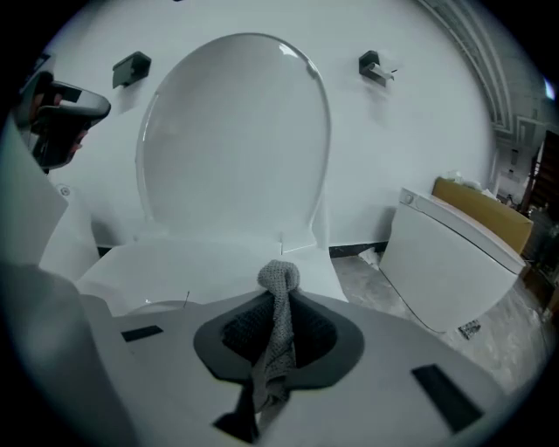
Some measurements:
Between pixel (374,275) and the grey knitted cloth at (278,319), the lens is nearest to the grey knitted cloth at (278,319).
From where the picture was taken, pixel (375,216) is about 73.3 cm away.
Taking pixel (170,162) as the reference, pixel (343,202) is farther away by 46.6 cm.
